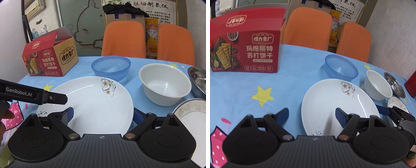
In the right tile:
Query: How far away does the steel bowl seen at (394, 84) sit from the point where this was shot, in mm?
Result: 330 mm
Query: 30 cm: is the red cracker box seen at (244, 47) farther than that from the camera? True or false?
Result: false
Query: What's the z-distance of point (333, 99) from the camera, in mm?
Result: 202 mm
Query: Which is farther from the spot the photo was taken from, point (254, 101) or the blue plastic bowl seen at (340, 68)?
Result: the blue plastic bowl seen at (340, 68)
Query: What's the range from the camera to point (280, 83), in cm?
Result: 20.5 cm
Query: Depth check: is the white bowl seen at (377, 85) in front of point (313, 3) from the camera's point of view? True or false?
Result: true
